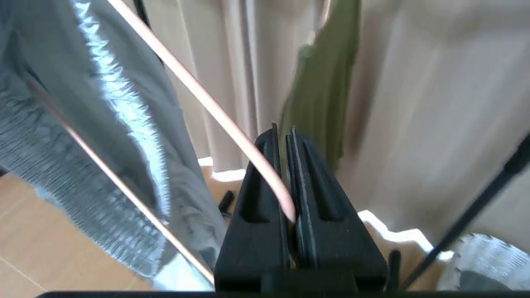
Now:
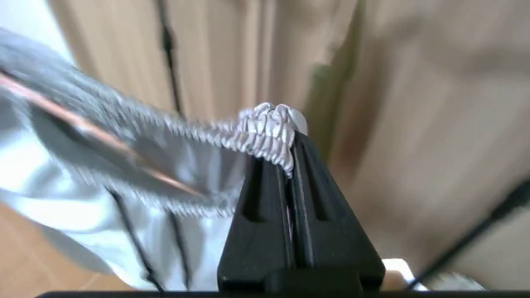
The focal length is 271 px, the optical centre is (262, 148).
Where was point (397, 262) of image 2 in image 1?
[412, 233]
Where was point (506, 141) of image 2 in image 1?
[502, 100]
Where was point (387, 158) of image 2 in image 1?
[388, 135]
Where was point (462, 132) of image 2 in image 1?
[458, 98]
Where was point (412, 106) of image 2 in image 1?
[407, 80]
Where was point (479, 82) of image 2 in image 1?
[469, 46]
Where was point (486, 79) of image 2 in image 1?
[475, 42]
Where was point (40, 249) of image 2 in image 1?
[54, 285]
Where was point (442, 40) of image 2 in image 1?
[428, 11]
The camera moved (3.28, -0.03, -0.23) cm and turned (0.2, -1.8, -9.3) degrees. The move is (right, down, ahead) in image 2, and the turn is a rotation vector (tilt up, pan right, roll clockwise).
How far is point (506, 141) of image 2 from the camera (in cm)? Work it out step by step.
Same point in image 1: (502, 100)
Lens distortion: small
Without the rotation = (502, 100) rotated by (-0.2, 1.8, 9.3) degrees = (522, 141)
Disparity in x = 522 − 506 = 16 px
Pixels from centre = 522 − 262 = 260 px
Depth = (focal length × move right − pixels from centre × move ahead) ÷ disparity = (271 × 3.28 − 260 × (-0.23)) ÷ 16 = (888.88 − (-59.8)) ÷ 16 = 948.68 ÷ 16 = 59.3 cm
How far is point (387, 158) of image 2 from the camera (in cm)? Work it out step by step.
Same point in image 1: (388, 135)
Lens distortion: small
Without the rotation = (388, 135) rotated by (-0.2, 1.8, 9.3) degrees = (399, 157)
Disparity in x = 399 − 387 = 12 px
Pixels from centre = 399 − 262 = 137 px
Depth = (focal length × move right − pixels from centre × move ahead) ÷ disparity = (271 × 3.28 − 137 × (-0.23)) ÷ 12 = (888.88 − (-31.51)) ÷ 12 = 920.39 ÷ 12 = 76.7 cm
